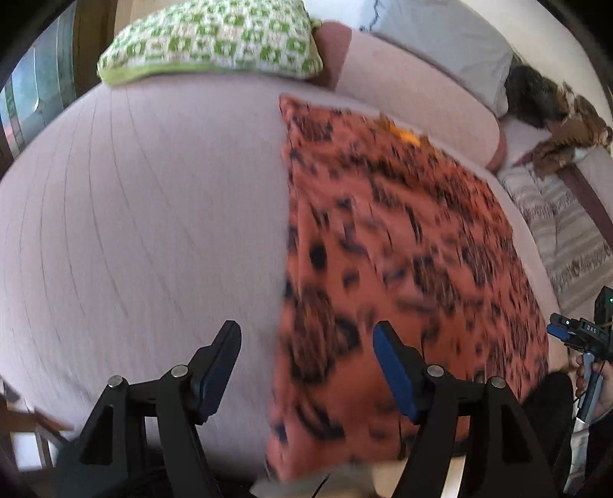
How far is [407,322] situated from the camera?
0.651 ft

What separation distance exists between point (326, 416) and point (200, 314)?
0.370 feet

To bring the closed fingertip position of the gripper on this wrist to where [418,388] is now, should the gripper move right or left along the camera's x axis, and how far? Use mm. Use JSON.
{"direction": "right", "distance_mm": 39}

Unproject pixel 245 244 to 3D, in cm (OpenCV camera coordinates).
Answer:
(-5.0, -1.5, 19.1)

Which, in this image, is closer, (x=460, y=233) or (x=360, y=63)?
(x=460, y=233)

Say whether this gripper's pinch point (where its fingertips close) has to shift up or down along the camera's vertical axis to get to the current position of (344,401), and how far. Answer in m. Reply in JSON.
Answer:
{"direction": "down", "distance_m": 0.065}

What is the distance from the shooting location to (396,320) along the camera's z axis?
0.196 metres

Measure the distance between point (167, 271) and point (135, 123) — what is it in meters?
0.250

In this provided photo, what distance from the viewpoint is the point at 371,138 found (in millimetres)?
338

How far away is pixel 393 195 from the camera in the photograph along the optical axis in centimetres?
28.1

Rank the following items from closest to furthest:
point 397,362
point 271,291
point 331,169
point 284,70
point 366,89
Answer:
1. point 397,362
2. point 271,291
3. point 331,169
4. point 284,70
5. point 366,89

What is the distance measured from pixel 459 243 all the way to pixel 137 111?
0.519 metres

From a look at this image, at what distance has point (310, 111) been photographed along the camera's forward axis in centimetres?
32.6

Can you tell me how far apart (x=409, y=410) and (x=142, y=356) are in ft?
0.517

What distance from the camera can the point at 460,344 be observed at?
204 millimetres

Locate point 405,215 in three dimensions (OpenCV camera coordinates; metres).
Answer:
(0.121, -0.057, 0.268)

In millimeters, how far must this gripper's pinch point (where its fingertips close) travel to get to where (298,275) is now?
61

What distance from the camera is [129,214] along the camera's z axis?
0.545 ft

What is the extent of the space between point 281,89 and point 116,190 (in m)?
0.359

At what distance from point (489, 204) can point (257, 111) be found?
51.3cm

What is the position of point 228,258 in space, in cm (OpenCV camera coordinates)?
(-6.2, -0.3, 17.9)

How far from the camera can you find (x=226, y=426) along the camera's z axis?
11.9 cm

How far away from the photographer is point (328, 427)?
0.438 feet

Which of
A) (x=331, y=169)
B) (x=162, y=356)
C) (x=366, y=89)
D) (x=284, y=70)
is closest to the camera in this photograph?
(x=162, y=356)

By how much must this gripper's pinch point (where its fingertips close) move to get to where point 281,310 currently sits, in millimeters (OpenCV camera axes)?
(-19, 1, 41)

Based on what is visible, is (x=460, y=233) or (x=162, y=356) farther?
(x=460, y=233)

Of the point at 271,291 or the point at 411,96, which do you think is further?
the point at 411,96
